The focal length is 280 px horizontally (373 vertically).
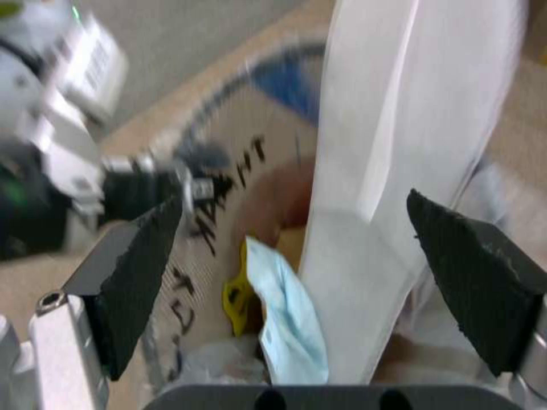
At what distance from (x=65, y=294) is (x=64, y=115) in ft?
0.407

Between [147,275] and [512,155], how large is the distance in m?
0.904

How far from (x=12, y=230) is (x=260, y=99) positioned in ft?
0.549

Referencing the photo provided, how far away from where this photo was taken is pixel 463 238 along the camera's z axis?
0.092 meters

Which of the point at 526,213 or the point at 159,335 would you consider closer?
the point at 159,335

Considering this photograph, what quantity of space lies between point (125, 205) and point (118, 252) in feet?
0.304

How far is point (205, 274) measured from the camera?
24.3cm

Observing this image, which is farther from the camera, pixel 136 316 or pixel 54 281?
pixel 54 281

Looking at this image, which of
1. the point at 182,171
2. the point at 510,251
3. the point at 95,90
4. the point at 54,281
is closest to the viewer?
the point at 510,251

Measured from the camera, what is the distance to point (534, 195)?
64.4 centimetres

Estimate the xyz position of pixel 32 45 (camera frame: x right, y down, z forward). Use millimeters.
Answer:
(-677, -338, 766)

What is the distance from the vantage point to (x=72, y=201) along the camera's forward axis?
14.9cm

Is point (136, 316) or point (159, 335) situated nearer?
point (136, 316)

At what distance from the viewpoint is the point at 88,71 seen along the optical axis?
16.0 centimetres

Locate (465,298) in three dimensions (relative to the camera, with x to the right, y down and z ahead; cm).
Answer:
(6.2, 2.3, 9.1)

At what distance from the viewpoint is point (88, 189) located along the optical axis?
15.4 centimetres

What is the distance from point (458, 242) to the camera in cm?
9.4

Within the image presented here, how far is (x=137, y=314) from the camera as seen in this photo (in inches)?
3.42

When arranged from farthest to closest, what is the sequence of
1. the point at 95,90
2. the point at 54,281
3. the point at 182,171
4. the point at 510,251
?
the point at 54,281 > the point at 182,171 > the point at 95,90 > the point at 510,251

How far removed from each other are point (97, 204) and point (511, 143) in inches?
36.73

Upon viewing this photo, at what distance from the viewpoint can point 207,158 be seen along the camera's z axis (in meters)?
0.227

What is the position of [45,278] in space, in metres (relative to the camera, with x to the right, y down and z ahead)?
(-0.513, 0.119, 0.610)

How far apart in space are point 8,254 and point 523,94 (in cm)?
114.6
